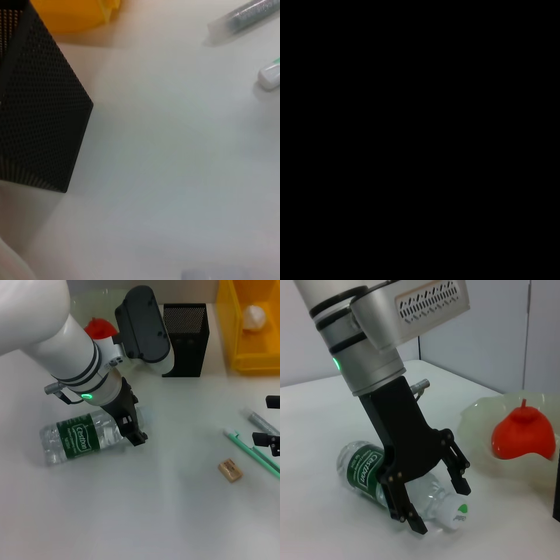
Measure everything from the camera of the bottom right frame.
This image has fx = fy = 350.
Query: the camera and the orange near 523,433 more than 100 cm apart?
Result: No
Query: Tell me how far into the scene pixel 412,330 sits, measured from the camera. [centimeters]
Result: About 26.5 cm
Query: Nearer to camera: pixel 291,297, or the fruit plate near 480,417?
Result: The fruit plate near 480,417
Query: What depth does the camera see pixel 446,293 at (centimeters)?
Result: About 27.4 cm
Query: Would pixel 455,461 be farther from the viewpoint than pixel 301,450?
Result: No
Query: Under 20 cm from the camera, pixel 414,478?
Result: No
